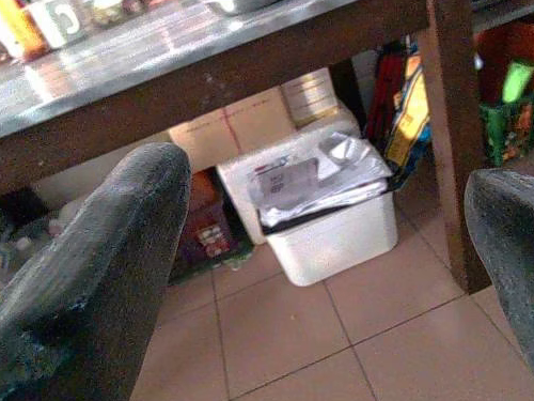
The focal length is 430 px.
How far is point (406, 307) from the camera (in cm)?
97.5
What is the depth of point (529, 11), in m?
1.002
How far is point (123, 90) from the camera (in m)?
0.537
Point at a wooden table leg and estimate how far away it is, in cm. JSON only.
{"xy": [445, 44], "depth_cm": 63.9}
